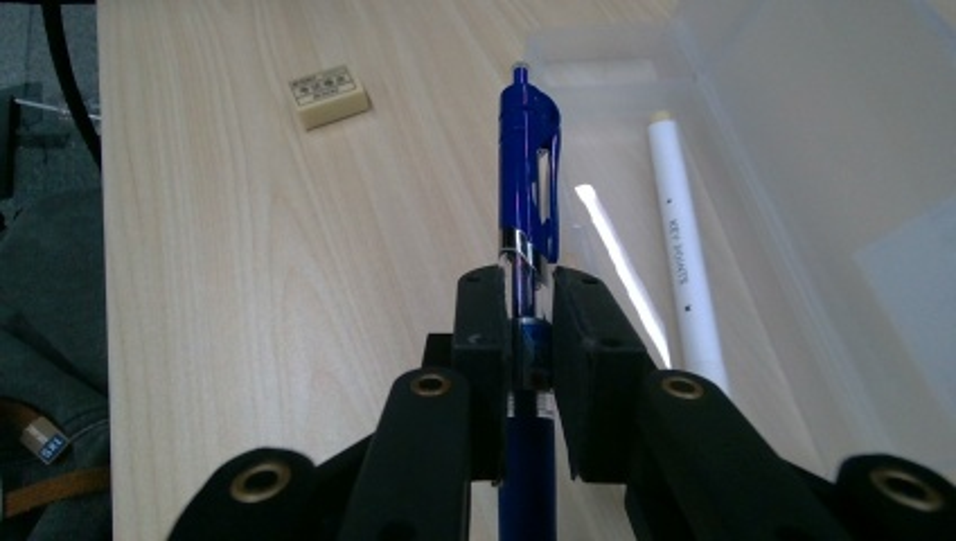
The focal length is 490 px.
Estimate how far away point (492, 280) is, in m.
0.092
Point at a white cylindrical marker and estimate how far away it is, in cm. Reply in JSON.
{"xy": [682, 237], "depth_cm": 18.6}
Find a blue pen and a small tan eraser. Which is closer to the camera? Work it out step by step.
Blue pen: at (528, 143), depth ≈ 10.4 cm
Small tan eraser: at (330, 95), depth ≈ 22.2 cm
Compare the depths: 10.4 < 22.2
Answer: blue pen
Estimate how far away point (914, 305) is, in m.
0.139
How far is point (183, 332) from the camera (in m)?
0.180
